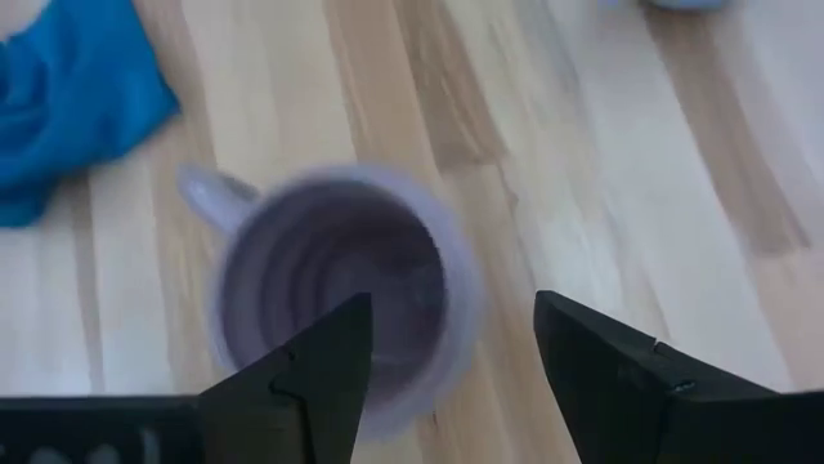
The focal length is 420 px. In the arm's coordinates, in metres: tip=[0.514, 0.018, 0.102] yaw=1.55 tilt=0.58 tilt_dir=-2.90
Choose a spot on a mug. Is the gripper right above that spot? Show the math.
Mug: pixel (350, 232)
Where the gripper would land: (456, 304)
Gap right in the image ≈ -0.048 m
Gap up in the image ≈ 0.032 m
Image right, in the arm's axes = (cos(yaw), sin(yaw)) = (cos(1.55), sin(1.55)) = (0.021, 1.000)
Image up, in the arm's axes = (-sin(yaw), cos(yaw)) = (-1.000, 0.021)
Move = gap right · image right + gap up · image up = -0.048 · (0.021, 1.000) + 0.032 · (-1.000, 0.021) = (-0.033, -0.047) m
New position = tip + move = (0.514, 0.018) + (-0.033, -0.047) = (0.481, -0.029) m
Length of the move = √((-0.033)² + (-0.047)²) = 0.057 m
Lined up (within 0.02 m)? 0.057 ≥ 0.02, so no
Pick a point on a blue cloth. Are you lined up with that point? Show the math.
Blue cloth: pixel (86, 97)
Where the gripper would land: (456, 304)
Gap right in the image ≈ -0.236 m
Gap up in the image ≈ 0.132 m
Image right, in the arm's axes = (cos(yaw), sin(yaw)) = (cos(1.55), sin(1.55)) = (0.021, 1.000)
Image up, in the arm's axes = (-sin(yaw), cos(yaw)) = (-1.000, 0.021)
Move = gap right · image right + gap up · image up = -0.236 · (0.021, 1.000) + 0.132 · (-1.000, 0.021) = (-0.137, -0.233) m
New position = tip + move = (0.514, 0.018) + (-0.137, -0.233) = (0.377, -0.215) m
Length of the move = √((-0.137)² + (-0.233)²) = 0.270 m
Lined up (within 0.02 m)? 0.270 ≥ 0.02, so no
